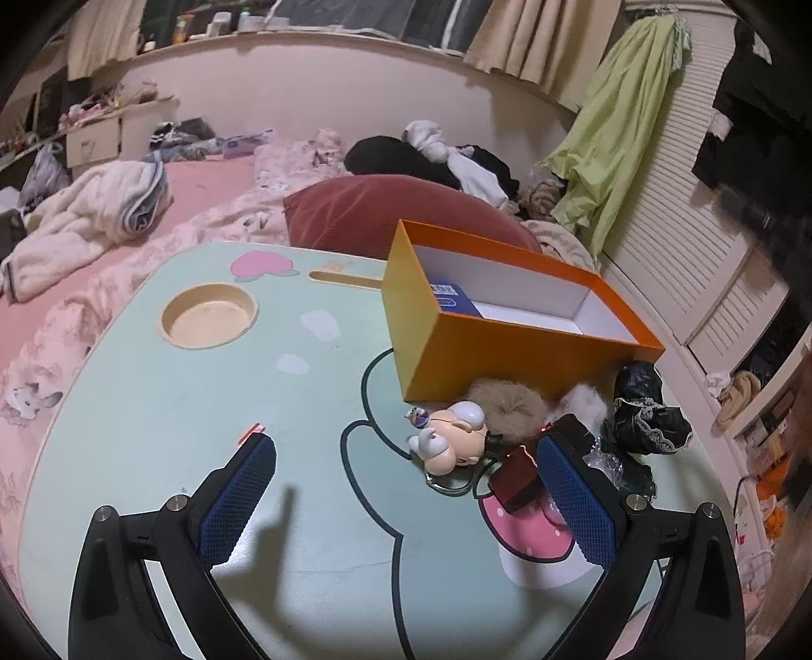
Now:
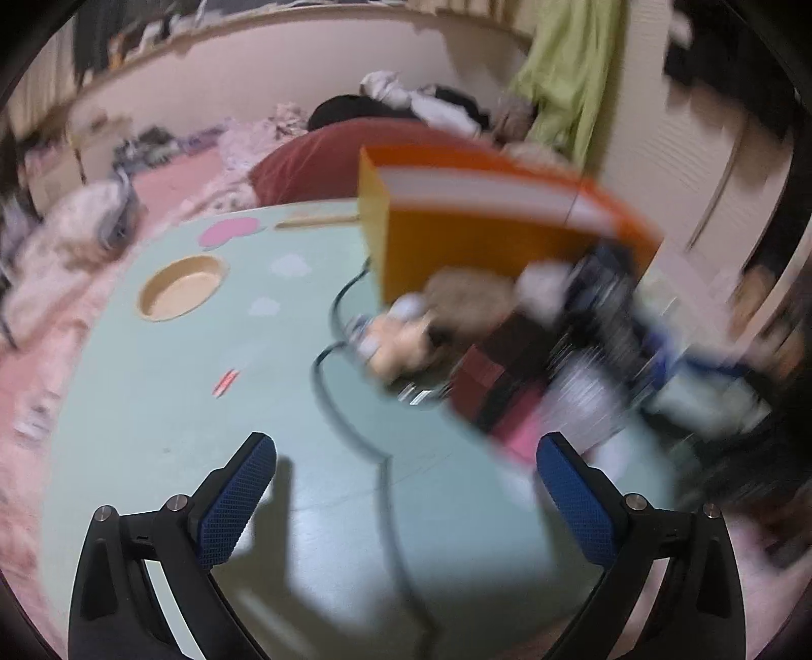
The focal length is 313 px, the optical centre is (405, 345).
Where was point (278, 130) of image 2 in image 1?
[316, 156]
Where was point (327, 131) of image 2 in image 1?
[370, 182]
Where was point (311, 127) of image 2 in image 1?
[348, 163]
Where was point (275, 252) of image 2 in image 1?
[306, 304]
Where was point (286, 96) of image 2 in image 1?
[330, 122]
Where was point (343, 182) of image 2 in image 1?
[377, 241]
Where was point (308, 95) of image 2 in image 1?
[351, 126]
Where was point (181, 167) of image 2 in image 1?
[214, 166]
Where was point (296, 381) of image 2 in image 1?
[319, 450]
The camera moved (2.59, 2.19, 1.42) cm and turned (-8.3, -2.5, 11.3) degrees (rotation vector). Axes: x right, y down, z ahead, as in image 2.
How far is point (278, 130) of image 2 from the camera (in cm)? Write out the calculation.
Same point in image 1: (316, 156)
Lens distortion: too large to triangulate
Estimated depth ≈ 83.0 cm
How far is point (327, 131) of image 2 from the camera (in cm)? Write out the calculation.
Same point in image 1: (370, 182)
Lens distortion: too large to triangulate
Estimated depth ≈ 30.9 cm
